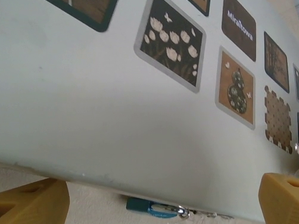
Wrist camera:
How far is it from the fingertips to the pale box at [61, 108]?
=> 5.1 centimeters in a straight line.
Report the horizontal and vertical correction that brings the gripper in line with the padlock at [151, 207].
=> Adjust 0.7 centimeters left and 5.9 centimeters down.
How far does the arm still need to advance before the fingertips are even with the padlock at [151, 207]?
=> About 3.7 centimeters, forward only.
